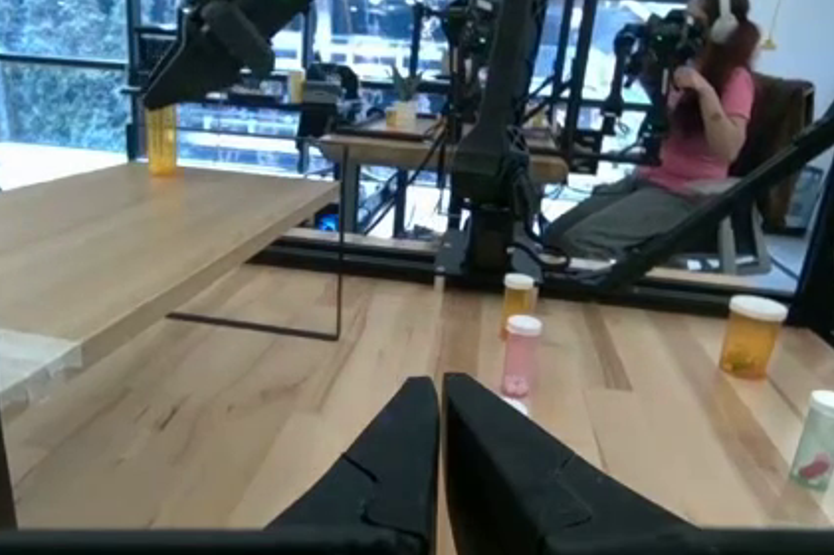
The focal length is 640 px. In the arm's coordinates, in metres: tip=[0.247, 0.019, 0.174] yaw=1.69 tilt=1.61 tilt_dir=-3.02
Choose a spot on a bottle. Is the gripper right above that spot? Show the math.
Bottle: at (525, 375)
Where the gripper would land: below the image
Error right in the image ≈ 0.122 m
Error up in the image ≈ 0.374 m
Image right, in the arm's axes = (cos(yaw), sin(yaw)) = (cos(1.69), sin(1.69)) = (-0.119, 0.993)
Image up, in the arm's axes = (-sin(yaw), cos(yaw)) = (-0.993, -0.119)
Move = error right × image right + error up × image up = 0.122 × (-0.119, 0.993) + 0.374 × (-0.993, -0.119) = (-0.386, 0.077) m
Target = tip + move = (0.247, 0.019) + (-0.386, 0.077) = (-0.139, 0.096) m
Distance to move = √((-0.386)² + 0.077²) = 0.394 m
Lined up (within 0.02 m)? 0.394 ≥ 0.02, so no
